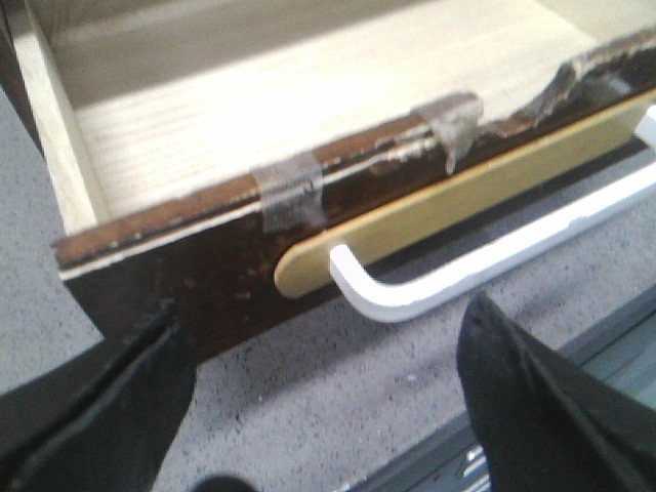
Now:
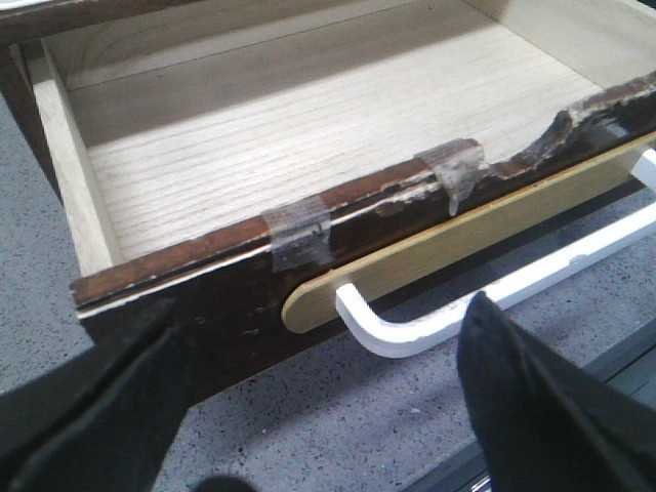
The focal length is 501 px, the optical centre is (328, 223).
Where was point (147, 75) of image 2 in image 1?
[134, 34]
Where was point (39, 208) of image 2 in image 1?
[30, 176]
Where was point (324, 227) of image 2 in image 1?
[316, 185]
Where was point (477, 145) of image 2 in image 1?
[476, 98]
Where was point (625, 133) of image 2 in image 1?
[629, 89]
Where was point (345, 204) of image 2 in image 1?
[338, 161]
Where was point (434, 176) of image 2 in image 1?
[430, 132]
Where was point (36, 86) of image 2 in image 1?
[16, 41]
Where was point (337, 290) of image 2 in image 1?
[330, 252]
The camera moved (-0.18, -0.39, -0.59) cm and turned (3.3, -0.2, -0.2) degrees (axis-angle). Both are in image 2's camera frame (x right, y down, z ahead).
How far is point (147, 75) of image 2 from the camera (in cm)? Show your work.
Same point in image 1: (134, 34)
Lens distortion: small
With the camera's turn undone = (134, 34) rotated by (-3.3, 0.2, 0.2) degrees = (140, 66)
Disparity in y = 66 - 75 = -9 px, too small to triangulate
Estimated depth ~ 33.9 cm
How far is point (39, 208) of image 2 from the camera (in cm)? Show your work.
Same point in image 1: (30, 176)
Lens distortion: small
With the camera's turn undone = (30, 176) rotated by (-3.3, 0.2, 0.2) degrees = (34, 204)
Disparity in x = 34 - 39 = -5 px, too small to triangulate
Estimated depth ~ 43.1 cm
